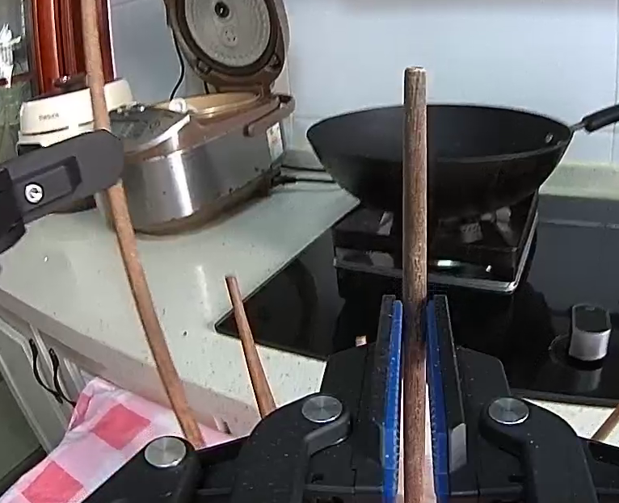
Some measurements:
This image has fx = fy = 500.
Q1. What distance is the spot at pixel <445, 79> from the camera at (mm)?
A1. 789 millimeters

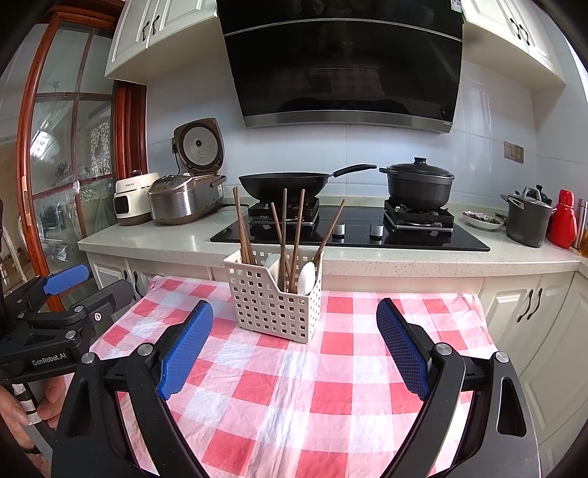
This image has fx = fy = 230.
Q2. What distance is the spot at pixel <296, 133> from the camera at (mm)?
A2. 948 millimeters

